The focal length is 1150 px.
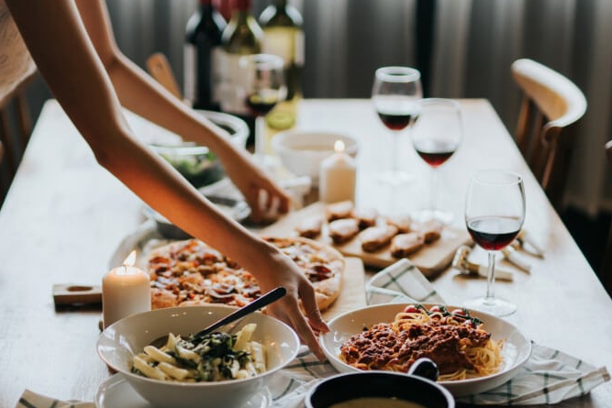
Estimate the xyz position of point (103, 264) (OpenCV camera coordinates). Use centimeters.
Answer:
(-33, 10, 184)

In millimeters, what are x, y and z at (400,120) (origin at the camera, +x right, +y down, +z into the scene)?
(179, -158, 2216)

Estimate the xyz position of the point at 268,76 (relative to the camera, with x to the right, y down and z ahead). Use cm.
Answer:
(-7, -25, 228)

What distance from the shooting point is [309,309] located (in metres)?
1.49

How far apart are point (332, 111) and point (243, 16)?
1.61 ft

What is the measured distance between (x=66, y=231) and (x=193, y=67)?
2.25 ft

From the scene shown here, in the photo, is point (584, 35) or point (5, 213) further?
point (584, 35)

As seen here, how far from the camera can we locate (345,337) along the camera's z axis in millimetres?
1528

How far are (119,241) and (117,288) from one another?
44 cm

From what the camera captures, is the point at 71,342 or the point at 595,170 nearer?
the point at 71,342

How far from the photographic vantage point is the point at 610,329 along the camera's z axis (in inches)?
62.6

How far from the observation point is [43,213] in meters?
2.08

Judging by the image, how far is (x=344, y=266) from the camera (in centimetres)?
177

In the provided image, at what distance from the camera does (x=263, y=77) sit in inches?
89.5

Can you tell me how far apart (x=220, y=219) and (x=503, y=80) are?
2.38m

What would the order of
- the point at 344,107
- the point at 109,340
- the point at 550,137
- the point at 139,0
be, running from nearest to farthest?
the point at 109,340 < the point at 550,137 < the point at 344,107 < the point at 139,0

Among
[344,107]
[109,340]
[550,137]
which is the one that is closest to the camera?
[109,340]

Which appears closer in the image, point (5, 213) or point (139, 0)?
point (5, 213)

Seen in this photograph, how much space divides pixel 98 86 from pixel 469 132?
1223 millimetres

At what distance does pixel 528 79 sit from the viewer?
276cm

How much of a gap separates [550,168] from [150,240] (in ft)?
2.82

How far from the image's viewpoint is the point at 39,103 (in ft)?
12.6

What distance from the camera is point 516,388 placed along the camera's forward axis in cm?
139
